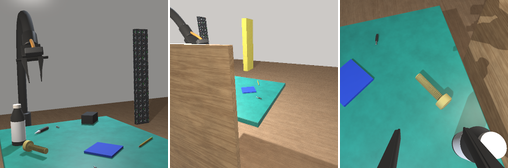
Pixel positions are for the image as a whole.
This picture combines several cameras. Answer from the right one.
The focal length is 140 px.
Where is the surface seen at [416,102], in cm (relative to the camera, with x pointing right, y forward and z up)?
(-2.0, 35.5, -4.8)

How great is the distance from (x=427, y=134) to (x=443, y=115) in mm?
59

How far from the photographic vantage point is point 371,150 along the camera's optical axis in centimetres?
31.4

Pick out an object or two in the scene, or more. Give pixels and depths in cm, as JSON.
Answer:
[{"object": "plug", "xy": [376, 38], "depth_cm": 43.4}, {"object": "tile", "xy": [347, 82], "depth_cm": 37.7}, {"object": "bolt", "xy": [434, 92], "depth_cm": 33.8}, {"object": "bottle", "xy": [486, 139], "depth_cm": 17.4}]

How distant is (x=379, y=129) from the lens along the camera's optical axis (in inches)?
13.07

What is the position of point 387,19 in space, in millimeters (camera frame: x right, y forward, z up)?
(-125, 475, 220)

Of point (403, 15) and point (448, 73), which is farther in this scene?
point (403, 15)

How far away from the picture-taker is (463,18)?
1366 millimetres

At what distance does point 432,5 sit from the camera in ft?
4.785

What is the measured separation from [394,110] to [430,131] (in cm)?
10.2

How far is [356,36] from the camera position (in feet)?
1.480

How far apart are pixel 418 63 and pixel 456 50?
117 mm

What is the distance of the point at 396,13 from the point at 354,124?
137.6cm

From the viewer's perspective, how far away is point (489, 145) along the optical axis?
6.73 inches

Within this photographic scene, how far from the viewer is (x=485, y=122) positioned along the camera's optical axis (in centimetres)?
33.1

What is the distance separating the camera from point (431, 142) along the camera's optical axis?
31.7cm
